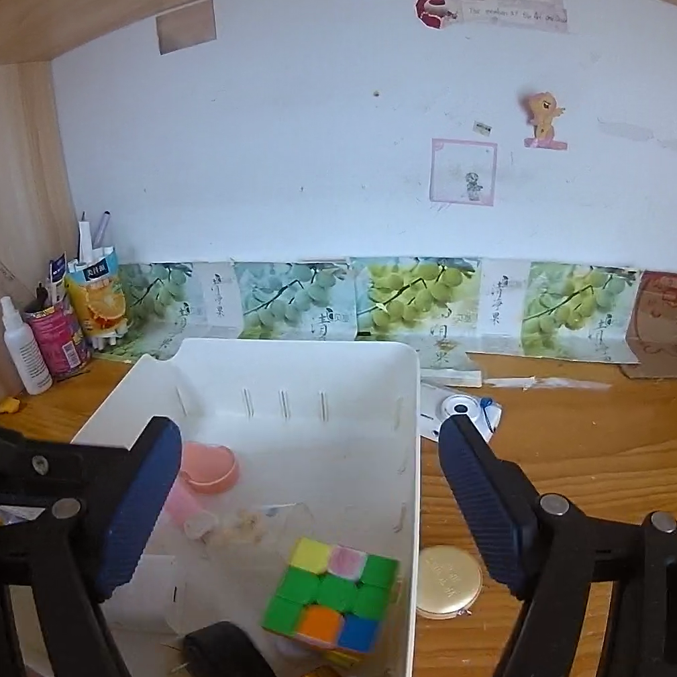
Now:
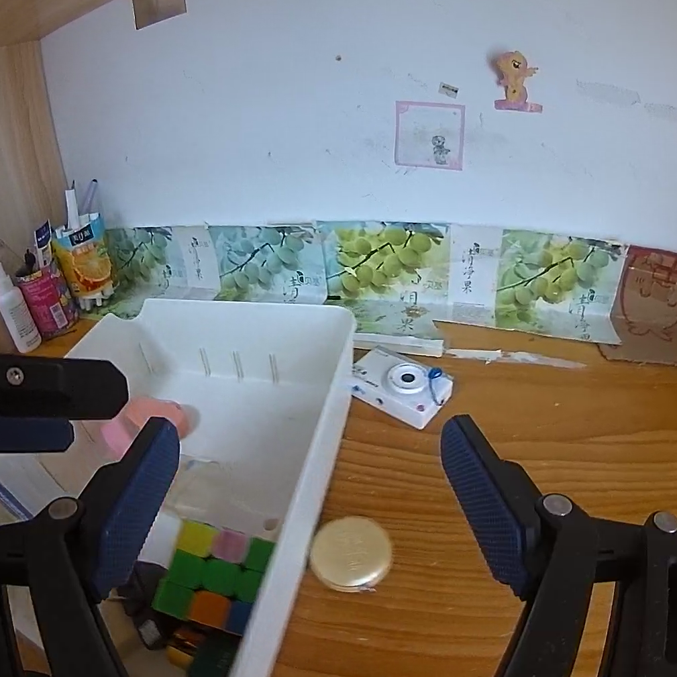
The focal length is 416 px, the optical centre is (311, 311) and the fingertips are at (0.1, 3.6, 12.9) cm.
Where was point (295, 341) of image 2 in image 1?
[349, 379]
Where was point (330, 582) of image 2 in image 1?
[427, 611]
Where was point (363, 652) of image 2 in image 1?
[468, 673]
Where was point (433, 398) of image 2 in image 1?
[488, 426]
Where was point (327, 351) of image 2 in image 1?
[385, 388]
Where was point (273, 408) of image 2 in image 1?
[325, 447]
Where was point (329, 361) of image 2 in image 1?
[387, 398]
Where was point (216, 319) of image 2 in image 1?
[262, 358]
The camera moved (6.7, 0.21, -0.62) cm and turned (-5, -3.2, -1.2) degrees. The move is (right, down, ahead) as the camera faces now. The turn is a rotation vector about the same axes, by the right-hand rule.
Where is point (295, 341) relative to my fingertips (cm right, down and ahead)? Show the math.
Same point in image 1: (349, 379)
Lens distortion: small
With the camera's turn undone = (349, 379) rotated by (5, 3.2, 1.2) degrees = (371, 343)
Shift in x = 371 − 295 = 76 px
Pixels from centre = 371 − 311 = 60 px
Depth = (focal length × move right − pixels from centre × move ahead) ÷ shift = (416 × 6.7 − 60 × (-0.62)) ÷ 76 = (2787.2 − (-37.2)) ÷ 76 = 2824.4 ÷ 76 = 37.2 cm
Right of the camera = (x − centre x) × depth ÷ focal length = (295 − 311) × 37.2 ÷ 416 = -1.4 cm
Down from the camera = (y − centre y) × depth ÷ focal length = (341 − 311) × 37.2 ÷ 416 = 2.7 cm
From the fingertips = (right, down, depth) − fingertips = (-1.4, 2.7, 37.2) − (0.1, 3.6, 12.9) = (-1.5, -0.9, 24.3) cm
Is that point where the fingertips would close? no
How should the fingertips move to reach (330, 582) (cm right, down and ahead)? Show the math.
Same point in image 1: (427, 611)
Lens distortion: too large to triangulate
Depth ≈ 21.4 cm
Right of the camera ≈ 1.1 cm
Down from the camera ≈ 16.5 cm
From the fingertips = (right, down, depth) − fingertips = (1.1, 16.5, 21.4) − (0.1, 3.6, 12.9) = (1.0, 12.9, 8.5) cm
Is that point where the fingertips would close? no
